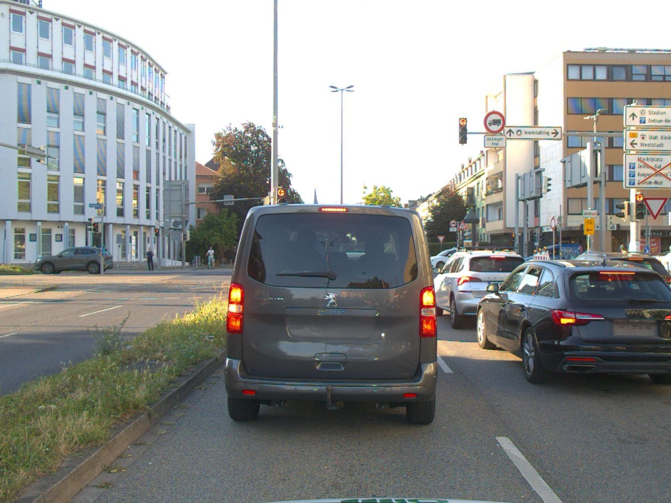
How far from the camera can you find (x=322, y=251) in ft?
18.6

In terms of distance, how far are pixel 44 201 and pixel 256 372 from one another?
194 feet

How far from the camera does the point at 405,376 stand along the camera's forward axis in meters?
5.51

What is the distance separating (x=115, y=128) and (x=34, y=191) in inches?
404

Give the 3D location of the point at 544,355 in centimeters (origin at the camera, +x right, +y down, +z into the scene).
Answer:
(242, 115, 777)

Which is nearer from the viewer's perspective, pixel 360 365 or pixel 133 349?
pixel 360 365

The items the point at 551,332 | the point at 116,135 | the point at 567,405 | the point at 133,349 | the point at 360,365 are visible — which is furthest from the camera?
the point at 116,135

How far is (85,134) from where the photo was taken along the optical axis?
2451 inches

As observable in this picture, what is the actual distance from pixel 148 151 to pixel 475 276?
62304 mm

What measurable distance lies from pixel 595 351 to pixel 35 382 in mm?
5747

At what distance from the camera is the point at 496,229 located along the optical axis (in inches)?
2715

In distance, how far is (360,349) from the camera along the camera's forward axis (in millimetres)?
5523

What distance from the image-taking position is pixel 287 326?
5560mm

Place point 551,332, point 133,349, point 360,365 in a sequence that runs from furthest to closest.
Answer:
point 133,349 > point 551,332 > point 360,365

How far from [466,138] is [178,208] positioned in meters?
38.0

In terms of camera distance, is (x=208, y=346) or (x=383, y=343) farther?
(x=208, y=346)

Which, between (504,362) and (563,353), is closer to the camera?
(563,353)

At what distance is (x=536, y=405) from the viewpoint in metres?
7.15

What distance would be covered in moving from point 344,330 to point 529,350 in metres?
3.54

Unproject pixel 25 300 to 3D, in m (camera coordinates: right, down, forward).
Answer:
(-10.03, 1.51, 22.35)

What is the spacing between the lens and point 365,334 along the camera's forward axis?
5608 millimetres

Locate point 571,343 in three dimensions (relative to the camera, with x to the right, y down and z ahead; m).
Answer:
(2.56, 0.95, 7.25)

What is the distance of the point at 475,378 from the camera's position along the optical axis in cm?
825
